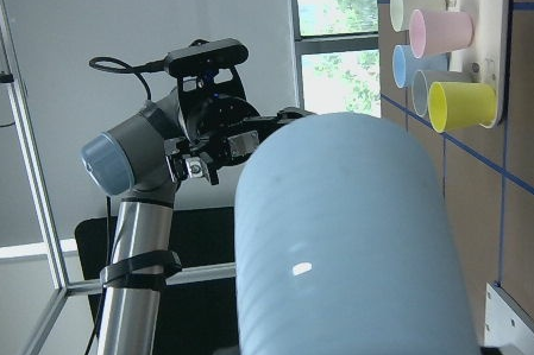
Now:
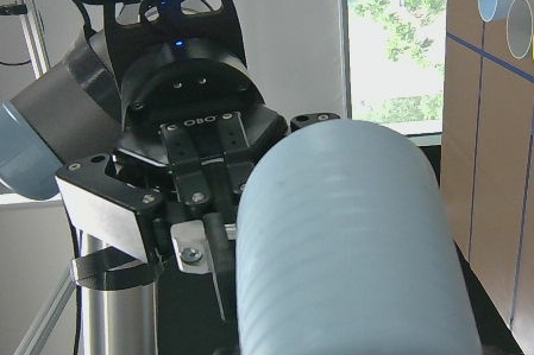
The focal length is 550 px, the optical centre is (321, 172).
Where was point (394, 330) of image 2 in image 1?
moved
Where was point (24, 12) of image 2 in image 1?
[10, 81]
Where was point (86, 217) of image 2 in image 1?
moved
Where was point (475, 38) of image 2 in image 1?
[400, 99]
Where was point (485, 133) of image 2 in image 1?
hidden
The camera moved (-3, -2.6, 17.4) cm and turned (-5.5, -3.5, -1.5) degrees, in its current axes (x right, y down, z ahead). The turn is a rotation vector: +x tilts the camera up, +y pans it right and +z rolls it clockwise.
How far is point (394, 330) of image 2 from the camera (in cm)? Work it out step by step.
Same point in image 1: it moved, so can't triangulate
Depth: about 11.3 cm
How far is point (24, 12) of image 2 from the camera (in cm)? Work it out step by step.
Same point in image 1: (10, 81)
Lens distortion: small
Corrected for the turn = (10, 81) rotated by (5.5, 3.5, 1.5) degrees = (50, 22)
Disparity in x = 50 - 24 = 26 px
Pixels from centre = 50 - 321 = -271 px
Depth = (focal length * move right - pixels from centre * move ahead) / disparity = (550 * (-3) - (-271) * 17.4) / 26 = (-1650 - (-4715.4)) / 26 = 3065.4 / 26 = 117.9 cm
